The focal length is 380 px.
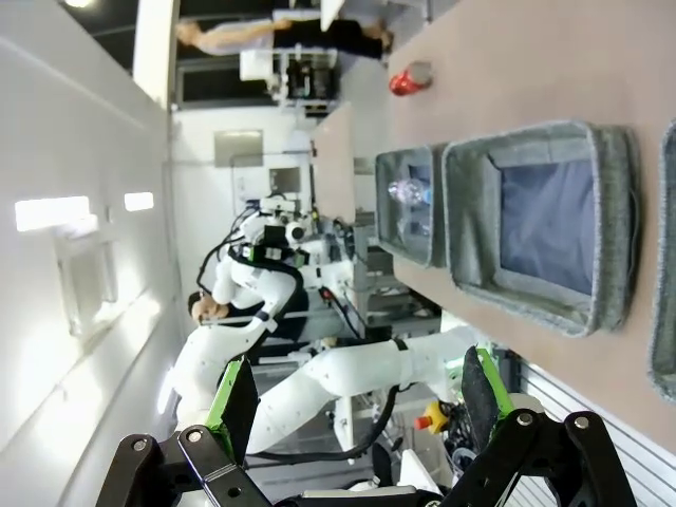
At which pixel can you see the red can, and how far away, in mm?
[410,79], 721 mm

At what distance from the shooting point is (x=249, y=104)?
562.3 centimetres

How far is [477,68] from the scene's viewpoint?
1.855ft

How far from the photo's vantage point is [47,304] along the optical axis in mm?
1903

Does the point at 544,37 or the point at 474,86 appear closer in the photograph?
the point at 544,37

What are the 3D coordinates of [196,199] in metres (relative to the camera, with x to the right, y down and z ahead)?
(-2.185, -1.014, 5.779)

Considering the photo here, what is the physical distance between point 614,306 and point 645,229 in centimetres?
8.8

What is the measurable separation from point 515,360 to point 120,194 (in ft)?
12.58

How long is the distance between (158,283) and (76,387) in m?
2.65

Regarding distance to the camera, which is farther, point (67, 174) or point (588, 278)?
point (67, 174)

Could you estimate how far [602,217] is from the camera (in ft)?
0.97

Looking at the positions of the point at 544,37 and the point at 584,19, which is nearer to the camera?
the point at 584,19

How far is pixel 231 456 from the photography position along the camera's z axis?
103 millimetres

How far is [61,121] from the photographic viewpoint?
213.6 centimetres

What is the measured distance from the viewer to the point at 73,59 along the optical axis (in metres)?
2.17

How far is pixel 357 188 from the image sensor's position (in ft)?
5.94

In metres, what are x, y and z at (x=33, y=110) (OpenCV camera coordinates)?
(-1.868, -0.946, 1.718)

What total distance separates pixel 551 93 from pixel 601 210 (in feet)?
0.70
